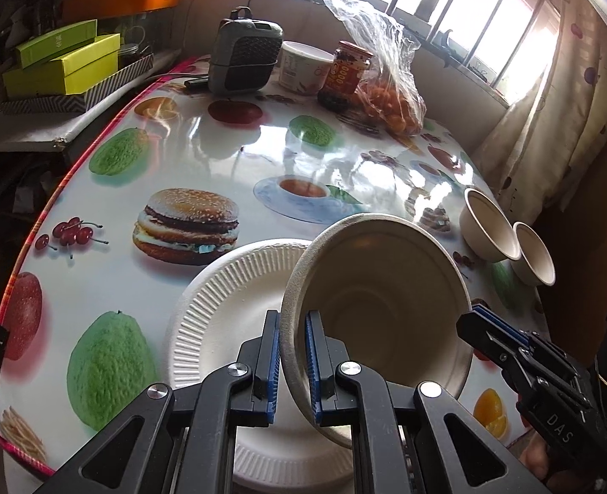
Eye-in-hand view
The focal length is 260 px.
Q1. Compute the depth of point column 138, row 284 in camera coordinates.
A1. That's 16.8 cm.

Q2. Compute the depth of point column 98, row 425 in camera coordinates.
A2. That's 10.0 cm.

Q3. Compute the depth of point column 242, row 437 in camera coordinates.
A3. That's 12.7 cm.

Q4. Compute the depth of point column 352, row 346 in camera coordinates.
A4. That's 15.8 cm.

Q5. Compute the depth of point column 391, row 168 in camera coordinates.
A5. That's 37.1 cm.

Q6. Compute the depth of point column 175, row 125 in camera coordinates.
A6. That's 28.2 cm.

